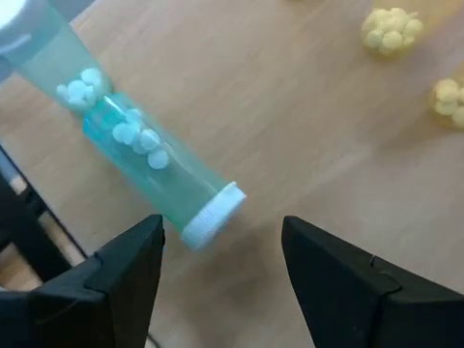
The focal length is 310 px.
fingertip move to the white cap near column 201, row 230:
1.0 centimeters left, then 0.6 centimeters up, then 1.0 centimeters back
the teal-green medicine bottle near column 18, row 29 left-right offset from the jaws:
5.4 centimeters left
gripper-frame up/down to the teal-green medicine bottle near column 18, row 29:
6.3 centimeters up
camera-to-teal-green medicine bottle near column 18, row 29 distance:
7.6 centimeters
